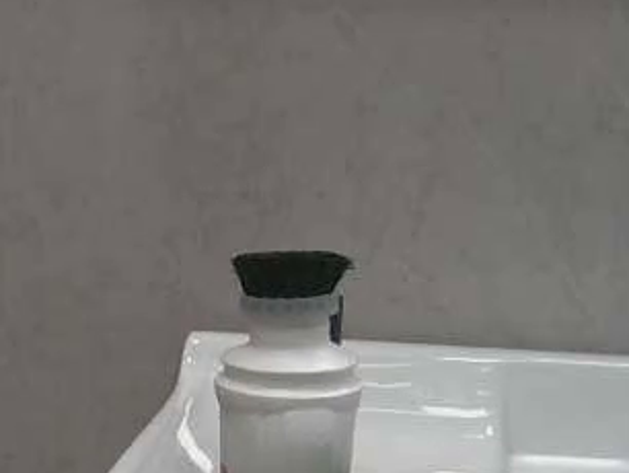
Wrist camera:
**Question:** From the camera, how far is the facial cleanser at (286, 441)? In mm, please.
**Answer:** 198 mm

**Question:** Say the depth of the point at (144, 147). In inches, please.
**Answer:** 22.9 in

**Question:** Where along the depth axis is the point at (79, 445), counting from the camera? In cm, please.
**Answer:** 59.3 cm

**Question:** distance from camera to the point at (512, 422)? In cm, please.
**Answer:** 54.1 cm

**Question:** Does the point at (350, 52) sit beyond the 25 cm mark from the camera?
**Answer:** yes

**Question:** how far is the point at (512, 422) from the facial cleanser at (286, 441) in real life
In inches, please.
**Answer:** 14.8 in

